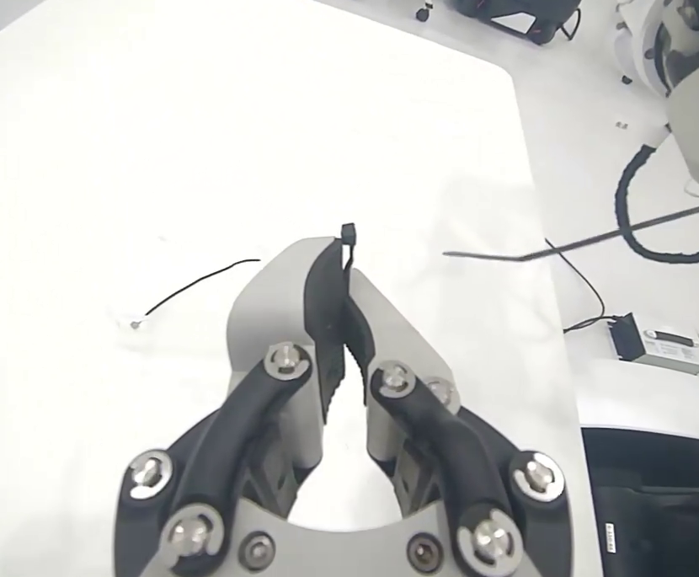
[request] Of the two, the thin strip located at (479,256) and the point at (64,207), which is closest to the camera? Answer in JSON.
[reply] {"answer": "point at (64,207)"}
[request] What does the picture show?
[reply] A two-fingered gripper reaches over a white table, holding a small dark item at its fingertips, with thin dark strands to either side and equipment on the floor beyond.
[request] For the point at (244,62) and the point at (617,114), whose distance to the camera is larger? Answer in JSON.
[reply] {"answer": "point at (617,114)"}
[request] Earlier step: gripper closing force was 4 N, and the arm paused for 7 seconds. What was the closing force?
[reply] 4 N.
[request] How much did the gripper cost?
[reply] Can't tell from a photo.
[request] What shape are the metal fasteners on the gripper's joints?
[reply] Round.
[request] By how much does the camera's distance to the point at (582,160) exceed its distance to the point at (44,5)? In millimeters, please. No need to be exact. Answer in JSON.
[reply] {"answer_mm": 1345}
